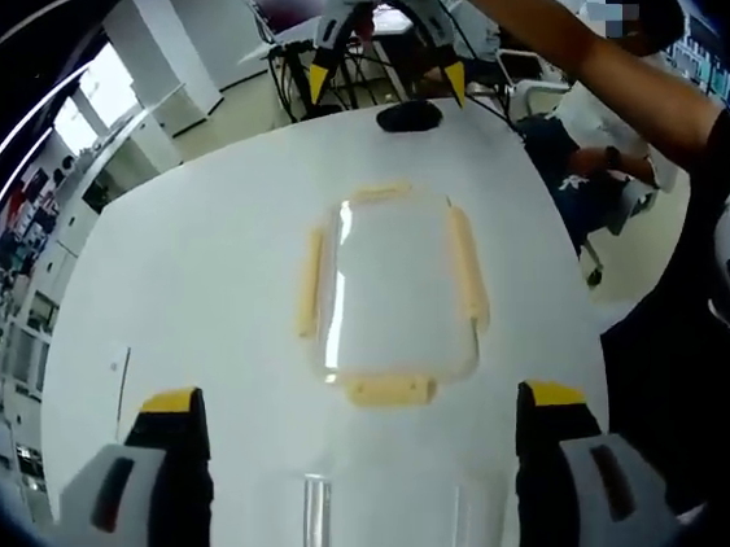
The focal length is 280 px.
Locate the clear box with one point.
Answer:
(383,524)

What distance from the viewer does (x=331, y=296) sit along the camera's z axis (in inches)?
9.98

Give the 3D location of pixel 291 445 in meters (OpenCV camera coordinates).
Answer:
(-0.061, 0.147, 0.193)

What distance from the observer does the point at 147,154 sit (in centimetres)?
178.8

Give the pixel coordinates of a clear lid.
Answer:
(389, 284)

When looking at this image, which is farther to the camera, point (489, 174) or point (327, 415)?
point (489, 174)

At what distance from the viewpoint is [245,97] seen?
9.440ft

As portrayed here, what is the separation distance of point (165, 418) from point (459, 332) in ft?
0.674

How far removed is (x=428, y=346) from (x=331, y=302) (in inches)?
3.79

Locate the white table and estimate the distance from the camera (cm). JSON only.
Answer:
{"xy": [195, 278], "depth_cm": 31.3}

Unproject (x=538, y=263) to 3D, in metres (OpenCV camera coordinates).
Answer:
(0.166, -0.008, 0.224)

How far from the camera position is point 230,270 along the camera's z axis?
0.304 metres

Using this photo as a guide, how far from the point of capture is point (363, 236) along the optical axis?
0.280m

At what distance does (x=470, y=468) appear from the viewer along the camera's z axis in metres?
0.157

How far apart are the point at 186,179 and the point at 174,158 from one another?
8.397 feet

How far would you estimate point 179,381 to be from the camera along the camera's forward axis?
0.242 metres

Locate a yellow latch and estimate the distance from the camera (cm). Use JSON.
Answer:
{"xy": [389, 388], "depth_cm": 19.9}

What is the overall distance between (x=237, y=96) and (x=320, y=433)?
4314mm

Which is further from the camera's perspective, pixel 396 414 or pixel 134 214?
pixel 134 214

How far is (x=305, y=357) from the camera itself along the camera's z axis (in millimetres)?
231

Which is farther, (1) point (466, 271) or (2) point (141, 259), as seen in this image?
(2) point (141, 259)

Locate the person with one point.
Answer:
[661, 97]
